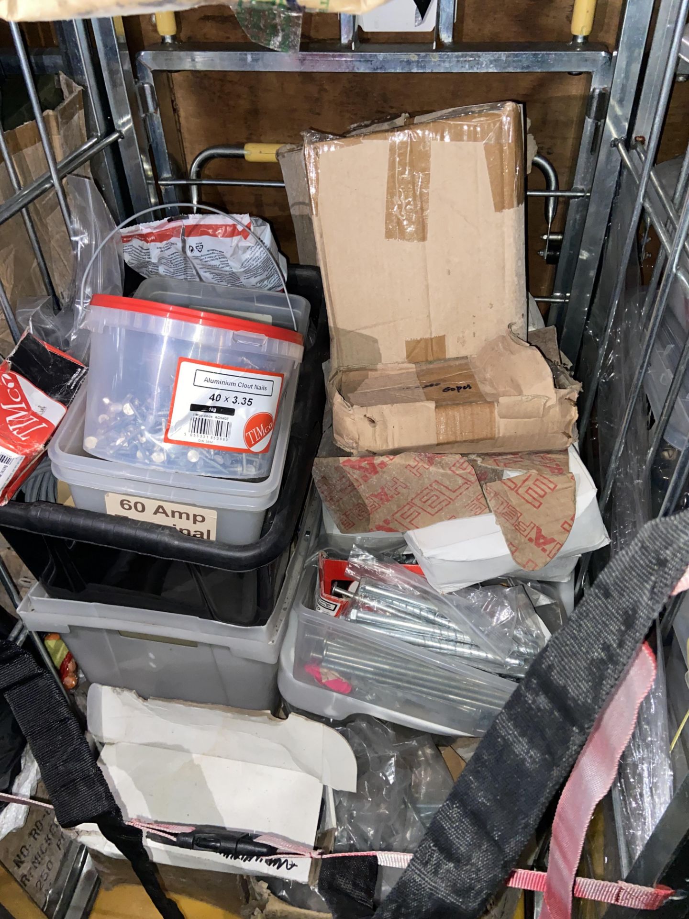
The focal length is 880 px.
how far apart the white cardboard box near [217, 776] and the zinc plated bolt near [413, 670]
Round it. Answer: 24cm.
Need depth of the grey plastic tub near [177, 643] from the camera. Round it. Answer: 90cm.
If I'm looking through this camera, how far away is the white cardboard box near [217, 776]? Round it. Answer: 91cm.
camera to the zinc plated bolt near [413, 670] distance pls
Round it. Answer: 86cm.
